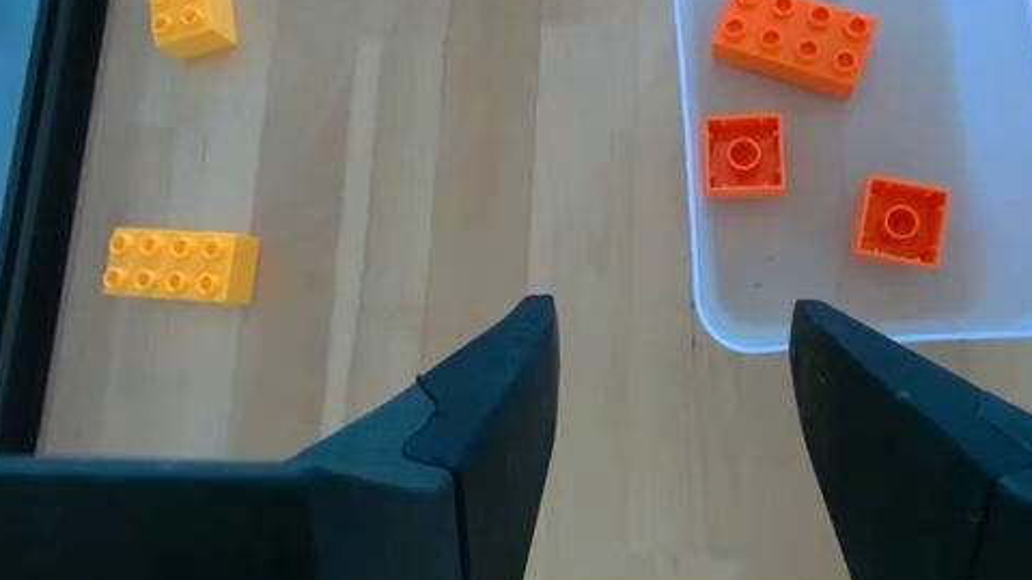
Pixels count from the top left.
**Question:** In the photo, compared with the eight-stud orange block at (787, 35), is the yellow brick at (169, 266) down or up?
(1) up (2) down
**Answer:** (2) down

**Question:** To end up at the yellow brick at (169, 266), should the four-stud red-orange block at (744, 139) be nudged left or right?
(1) right (2) left
**Answer:** (2) left

**Question:** With respect to the picture, does the yellow brick at (169, 266) head down or up to reach the four-stud red-orange block at (744, 139)?
(1) down (2) up
**Answer:** (2) up

**Question:** is the yellow brick at (169, 266) less than 6.8 cm across
(1) Yes (2) No
**Answer:** (1) Yes

**Question:** Locate the eight-stud orange block at (787, 35) first; is the yellow brick at (169, 266) on its left or right side in the image?
(1) right (2) left
**Answer:** (2) left

**Question:** Is the measured width of the four-stud red-orange block at (744, 139) below 2 cm?
(1) No (2) Yes
**Answer:** (1) No

